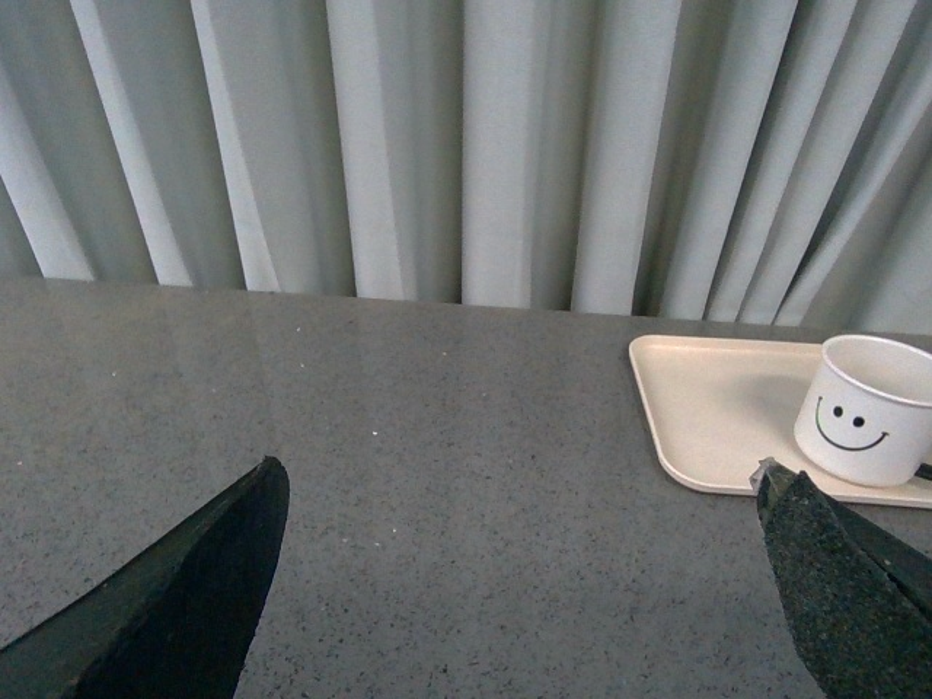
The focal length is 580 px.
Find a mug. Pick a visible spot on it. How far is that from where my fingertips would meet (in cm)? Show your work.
Where the fingertips would meet: pixel (515, 480), depth ≈ 10.2 cm
Mug: pixel (862, 428), depth ≈ 40.6 cm
Forward = object depth - fingertip depth = 40.6 - 10.2 = 30.4 cm
Right of the fingertips ≈ 27.2 cm
Down from the fingertips ≈ 2.9 cm
Straight-line distance = sqrt(forward^2 + right^2 + down^2) = sqrt(30.4^2 + 27.2^2 + 2.9^2) = 40.9 cm
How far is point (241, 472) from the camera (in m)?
0.437
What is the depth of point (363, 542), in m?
0.382
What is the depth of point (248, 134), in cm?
58.8
